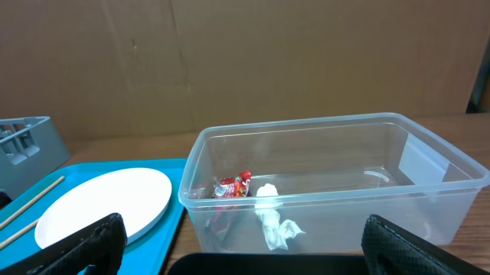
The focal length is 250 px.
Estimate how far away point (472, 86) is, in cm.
58.4
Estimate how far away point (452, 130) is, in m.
0.54
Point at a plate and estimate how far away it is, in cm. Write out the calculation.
Location: (103, 202)
Edge pixels: (45, 210), (167, 203)
Span in the image = sqrt((167 - 45)^2 + (210 - 203)^2) = 122 px
True span: about 18.1 cm
Distance = focal length * true span / span in the image = 250 * 18.1 / 122 = 37.1 cm
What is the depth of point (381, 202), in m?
0.25
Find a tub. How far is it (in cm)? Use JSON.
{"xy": [429, 165], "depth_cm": 32.3}
